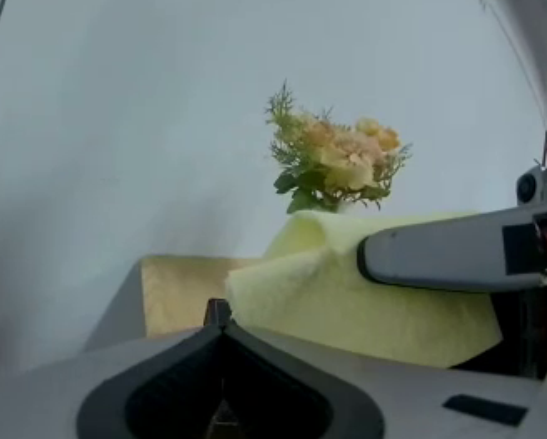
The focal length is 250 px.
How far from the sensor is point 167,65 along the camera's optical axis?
0.38 m

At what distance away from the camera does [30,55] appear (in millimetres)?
249

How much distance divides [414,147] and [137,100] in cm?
79.3

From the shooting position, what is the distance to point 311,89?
1.749 feet

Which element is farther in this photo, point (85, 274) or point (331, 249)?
point (85, 274)

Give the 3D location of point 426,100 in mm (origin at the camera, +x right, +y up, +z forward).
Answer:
(515, 374, 748)

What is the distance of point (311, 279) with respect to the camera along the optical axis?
0.485 ft

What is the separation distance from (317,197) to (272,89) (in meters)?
0.31

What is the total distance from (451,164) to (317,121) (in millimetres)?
898

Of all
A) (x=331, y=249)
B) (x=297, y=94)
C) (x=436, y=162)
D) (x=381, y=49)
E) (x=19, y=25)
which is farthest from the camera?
(x=436, y=162)

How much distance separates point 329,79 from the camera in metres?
0.55

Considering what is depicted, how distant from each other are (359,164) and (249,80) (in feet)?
1.02

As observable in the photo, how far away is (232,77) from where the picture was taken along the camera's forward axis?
1.457ft

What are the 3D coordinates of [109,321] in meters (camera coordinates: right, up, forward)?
(-0.342, -0.228, 0.449)

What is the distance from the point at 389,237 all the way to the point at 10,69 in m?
0.56

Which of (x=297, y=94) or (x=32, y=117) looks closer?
(x=32, y=117)

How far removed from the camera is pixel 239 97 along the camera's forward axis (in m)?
0.46

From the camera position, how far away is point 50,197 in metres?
0.34

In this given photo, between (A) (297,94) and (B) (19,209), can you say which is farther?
(A) (297,94)

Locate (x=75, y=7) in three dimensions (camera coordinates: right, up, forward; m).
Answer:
(-0.322, 0.372, 0.263)

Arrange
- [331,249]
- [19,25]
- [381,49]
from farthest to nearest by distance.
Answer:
[381,49] → [19,25] → [331,249]

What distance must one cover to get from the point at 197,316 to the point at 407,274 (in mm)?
306

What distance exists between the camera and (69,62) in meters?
0.29
